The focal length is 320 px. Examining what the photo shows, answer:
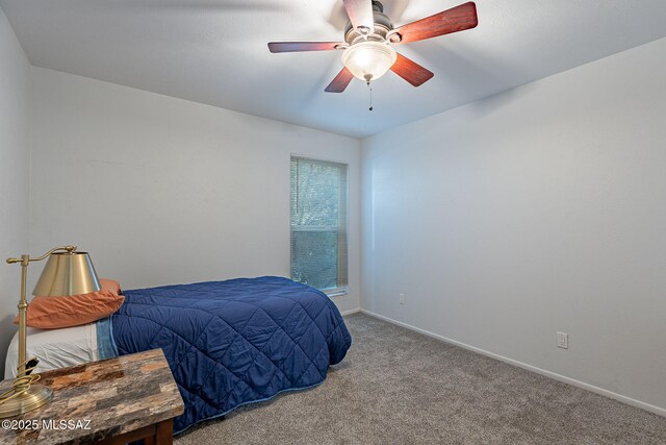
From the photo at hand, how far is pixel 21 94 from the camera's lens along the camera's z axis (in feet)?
7.13

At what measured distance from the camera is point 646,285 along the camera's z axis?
6.84 ft

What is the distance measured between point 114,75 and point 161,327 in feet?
6.68

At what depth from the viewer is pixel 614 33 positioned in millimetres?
1970

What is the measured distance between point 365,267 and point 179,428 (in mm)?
2830

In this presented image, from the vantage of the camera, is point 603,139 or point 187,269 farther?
point 187,269

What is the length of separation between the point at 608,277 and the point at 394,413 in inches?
68.8

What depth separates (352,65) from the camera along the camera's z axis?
5.90 ft

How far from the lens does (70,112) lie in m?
2.54

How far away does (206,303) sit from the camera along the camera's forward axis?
2152 mm

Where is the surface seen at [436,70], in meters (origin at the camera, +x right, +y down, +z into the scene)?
(0.79, -1.16, 2.44)

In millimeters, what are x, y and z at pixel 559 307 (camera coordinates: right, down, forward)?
(1744, 658, 2473)

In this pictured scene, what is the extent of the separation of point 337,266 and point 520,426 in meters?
2.63

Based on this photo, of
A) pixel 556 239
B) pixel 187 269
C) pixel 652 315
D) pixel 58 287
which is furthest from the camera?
pixel 187 269

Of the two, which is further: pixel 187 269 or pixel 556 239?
pixel 187 269

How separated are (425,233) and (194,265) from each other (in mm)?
2381

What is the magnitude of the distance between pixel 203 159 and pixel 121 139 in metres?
0.68

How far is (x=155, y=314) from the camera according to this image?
75.5 inches

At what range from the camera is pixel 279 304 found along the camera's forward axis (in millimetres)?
2297

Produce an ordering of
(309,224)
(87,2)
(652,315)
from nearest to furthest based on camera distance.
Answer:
(87,2), (652,315), (309,224)

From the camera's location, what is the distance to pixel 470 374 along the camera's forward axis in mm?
2543

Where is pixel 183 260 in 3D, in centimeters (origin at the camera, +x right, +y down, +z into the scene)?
(-141, 35, 302)

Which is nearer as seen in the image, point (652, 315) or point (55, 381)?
point (55, 381)
